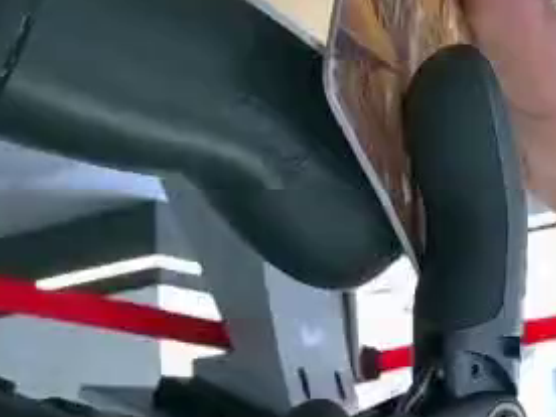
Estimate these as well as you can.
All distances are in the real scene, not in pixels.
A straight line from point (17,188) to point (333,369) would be 2.2 m long.
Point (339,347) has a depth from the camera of 1.5 m.
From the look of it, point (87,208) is 3.6 m from the camera.
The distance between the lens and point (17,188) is 3.3 m.
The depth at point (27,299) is 1.1 m.
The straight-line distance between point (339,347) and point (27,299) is 0.5 m.
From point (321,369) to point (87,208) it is 2.4 m.
